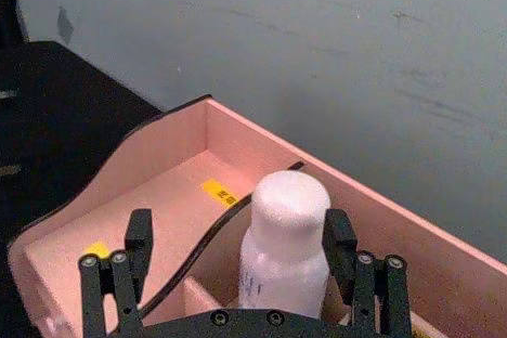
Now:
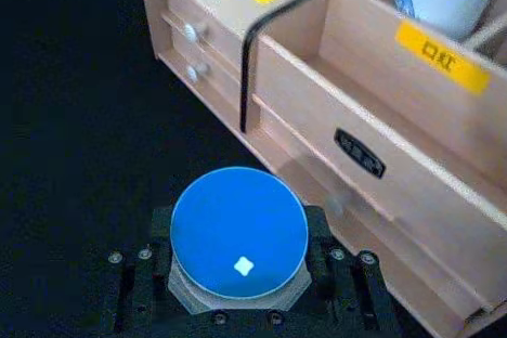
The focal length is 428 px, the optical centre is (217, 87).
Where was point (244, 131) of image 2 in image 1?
out of view
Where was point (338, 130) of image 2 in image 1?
out of view
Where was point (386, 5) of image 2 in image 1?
hidden
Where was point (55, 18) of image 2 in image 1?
out of view
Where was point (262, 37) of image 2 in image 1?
out of view
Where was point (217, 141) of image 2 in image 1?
out of view
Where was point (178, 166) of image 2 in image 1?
out of view
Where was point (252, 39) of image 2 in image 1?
out of view
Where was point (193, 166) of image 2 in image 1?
out of view
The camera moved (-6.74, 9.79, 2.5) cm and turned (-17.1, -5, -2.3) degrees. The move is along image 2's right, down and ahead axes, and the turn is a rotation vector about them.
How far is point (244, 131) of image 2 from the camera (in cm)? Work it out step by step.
Same point in image 1: out of view, so can't triangulate
Depth ≈ 29.1 cm
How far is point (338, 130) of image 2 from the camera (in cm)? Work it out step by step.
Same point in image 1: out of view, so can't triangulate
Depth ≈ 21.3 cm
